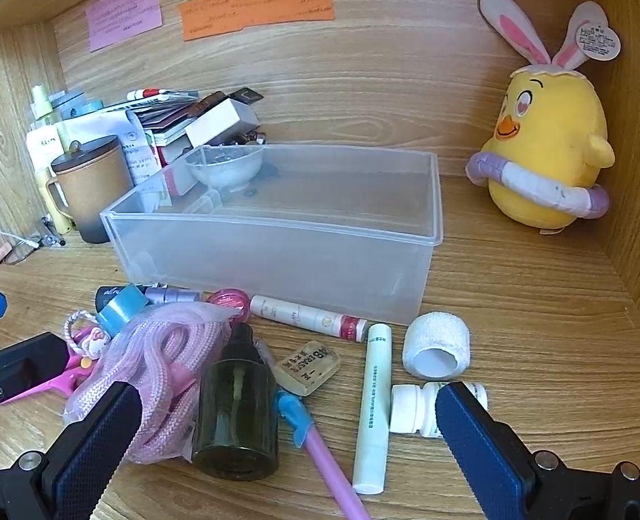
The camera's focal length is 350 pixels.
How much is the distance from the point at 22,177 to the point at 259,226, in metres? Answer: 0.472 metres
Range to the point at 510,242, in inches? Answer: 12.3 inches
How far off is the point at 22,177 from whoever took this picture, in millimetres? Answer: 388 millimetres
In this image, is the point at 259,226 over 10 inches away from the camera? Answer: no
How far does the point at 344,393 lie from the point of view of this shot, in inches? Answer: 7.6 inches
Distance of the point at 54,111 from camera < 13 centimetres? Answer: no
